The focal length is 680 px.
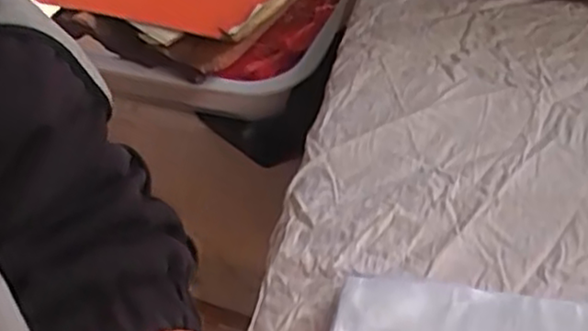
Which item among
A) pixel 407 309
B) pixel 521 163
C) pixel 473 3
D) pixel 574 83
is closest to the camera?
pixel 407 309

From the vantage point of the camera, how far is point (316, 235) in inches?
16.54

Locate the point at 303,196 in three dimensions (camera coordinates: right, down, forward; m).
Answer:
(0.007, 0.020, 0.450)

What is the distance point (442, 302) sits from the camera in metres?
0.351

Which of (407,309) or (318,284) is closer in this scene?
(407,309)

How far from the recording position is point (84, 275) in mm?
279

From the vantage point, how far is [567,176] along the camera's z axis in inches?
16.76

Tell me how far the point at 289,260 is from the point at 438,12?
0.270 meters

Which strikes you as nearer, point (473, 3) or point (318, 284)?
point (318, 284)

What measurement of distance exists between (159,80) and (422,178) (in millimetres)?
332

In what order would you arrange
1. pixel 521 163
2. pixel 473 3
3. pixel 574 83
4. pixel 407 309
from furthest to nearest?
pixel 473 3, pixel 574 83, pixel 521 163, pixel 407 309

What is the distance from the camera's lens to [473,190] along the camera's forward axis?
0.420 m

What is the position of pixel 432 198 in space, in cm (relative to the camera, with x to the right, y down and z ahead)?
(8.7, 2.0, 42.1)

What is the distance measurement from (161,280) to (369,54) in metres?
0.304

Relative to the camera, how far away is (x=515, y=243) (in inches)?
15.57

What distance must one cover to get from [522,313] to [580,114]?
0.597 ft

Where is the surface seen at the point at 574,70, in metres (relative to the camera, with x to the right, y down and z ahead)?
(0.211, -0.072, 0.497)

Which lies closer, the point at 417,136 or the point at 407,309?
the point at 407,309

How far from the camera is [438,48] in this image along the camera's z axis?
53.2cm

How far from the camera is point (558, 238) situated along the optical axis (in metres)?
0.394

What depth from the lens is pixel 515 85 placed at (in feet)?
1.604

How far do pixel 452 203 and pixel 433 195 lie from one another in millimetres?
14

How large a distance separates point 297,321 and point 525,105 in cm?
23.0
